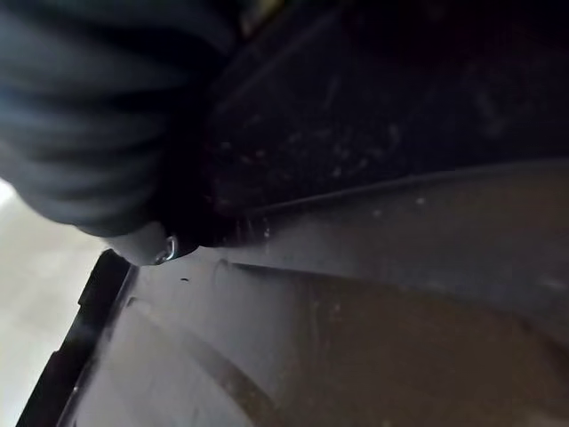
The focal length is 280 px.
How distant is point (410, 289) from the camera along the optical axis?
0.067 m

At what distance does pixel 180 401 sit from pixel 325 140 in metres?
0.117

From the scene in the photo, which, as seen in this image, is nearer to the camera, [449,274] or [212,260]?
[449,274]

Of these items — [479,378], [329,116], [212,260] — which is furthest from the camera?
[212,260]

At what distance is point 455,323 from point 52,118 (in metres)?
0.103

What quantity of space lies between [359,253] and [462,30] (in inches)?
2.10

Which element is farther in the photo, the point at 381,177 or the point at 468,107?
the point at 381,177

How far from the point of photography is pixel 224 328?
11.4 centimetres

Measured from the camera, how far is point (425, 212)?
70 mm

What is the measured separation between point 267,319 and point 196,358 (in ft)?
0.144

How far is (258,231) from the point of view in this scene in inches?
4.50

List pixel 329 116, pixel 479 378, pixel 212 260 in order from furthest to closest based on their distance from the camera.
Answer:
pixel 212 260 → pixel 329 116 → pixel 479 378

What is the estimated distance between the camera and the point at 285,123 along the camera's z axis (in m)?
0.081

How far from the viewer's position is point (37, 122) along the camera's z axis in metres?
0.068

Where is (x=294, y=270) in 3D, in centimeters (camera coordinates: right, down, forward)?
(0.8, 1.5, 9.6)

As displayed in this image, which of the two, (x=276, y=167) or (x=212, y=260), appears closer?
(x=276, y=167)

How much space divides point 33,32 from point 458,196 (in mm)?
96

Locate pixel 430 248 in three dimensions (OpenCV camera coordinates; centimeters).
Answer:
(3.8, 0.5, 6.7)

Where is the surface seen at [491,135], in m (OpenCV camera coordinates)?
(0.048, -0.020, 0.062)

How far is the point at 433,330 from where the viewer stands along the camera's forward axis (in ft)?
0.201

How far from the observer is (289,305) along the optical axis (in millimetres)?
93

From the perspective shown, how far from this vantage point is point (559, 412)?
0.146ft
